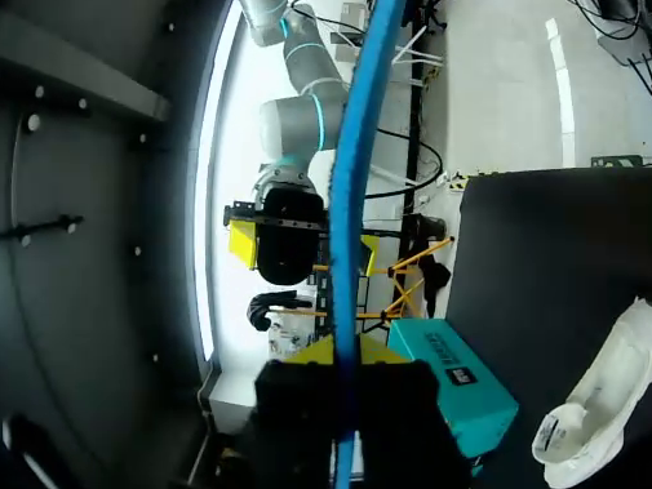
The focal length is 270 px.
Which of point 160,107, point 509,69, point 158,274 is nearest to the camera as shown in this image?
point 509,69

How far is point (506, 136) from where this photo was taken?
1394 millimetres

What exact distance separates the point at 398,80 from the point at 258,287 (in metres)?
3.18

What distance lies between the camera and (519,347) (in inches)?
14.85

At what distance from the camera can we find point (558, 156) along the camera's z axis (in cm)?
94.6

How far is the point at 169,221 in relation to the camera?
9.178 ft

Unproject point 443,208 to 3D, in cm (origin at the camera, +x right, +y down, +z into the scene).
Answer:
(110.3, -34.0, 238.0)

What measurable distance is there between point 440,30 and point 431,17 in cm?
21.8

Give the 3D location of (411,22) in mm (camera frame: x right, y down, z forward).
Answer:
(1073, -2951, 2577)

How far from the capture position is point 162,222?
2.79 metres

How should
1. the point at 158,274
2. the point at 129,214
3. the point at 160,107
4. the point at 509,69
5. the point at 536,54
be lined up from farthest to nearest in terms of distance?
the point at 158,274
the point at 129,214
the point at 160,107
the point at 509,69
the point at 536,54

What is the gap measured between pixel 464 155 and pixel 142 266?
3.70 meters

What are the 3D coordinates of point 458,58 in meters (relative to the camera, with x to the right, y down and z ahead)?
(1.227, -1.765, 1.898)

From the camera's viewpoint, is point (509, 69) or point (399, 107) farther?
point (399, 107)

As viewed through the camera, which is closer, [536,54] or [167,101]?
[536,54]

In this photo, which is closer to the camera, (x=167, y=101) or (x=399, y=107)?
(x=167, y=101)

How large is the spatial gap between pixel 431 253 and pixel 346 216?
268.2cm

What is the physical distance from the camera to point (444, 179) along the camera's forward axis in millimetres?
2372

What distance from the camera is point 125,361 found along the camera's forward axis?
2224 millimetres

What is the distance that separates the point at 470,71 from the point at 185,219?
10.652 ft

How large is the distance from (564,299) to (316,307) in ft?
8.83

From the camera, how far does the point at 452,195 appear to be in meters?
2.20

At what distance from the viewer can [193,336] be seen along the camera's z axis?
3048 millimetres
